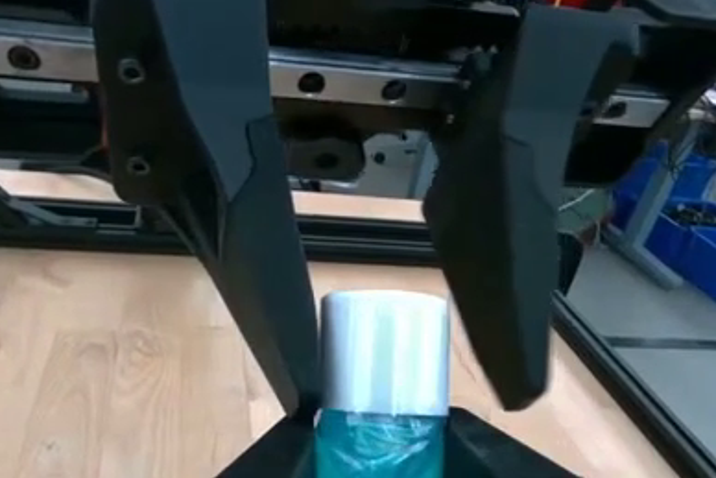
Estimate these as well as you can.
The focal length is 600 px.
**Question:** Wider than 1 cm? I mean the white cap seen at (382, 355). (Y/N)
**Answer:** Y.

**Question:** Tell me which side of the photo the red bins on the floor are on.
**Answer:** The bins are blue, on the right.

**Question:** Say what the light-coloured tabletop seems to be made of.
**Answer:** Wood

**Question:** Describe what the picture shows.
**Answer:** Black gripper fingers surround a white-topped object with a shiny teal lower part above a light wooden surface, with black frame bars and a metal rail behind and blue bins off to the right.

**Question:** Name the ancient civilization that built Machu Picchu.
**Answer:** Machu Picchu was built by the Inca.

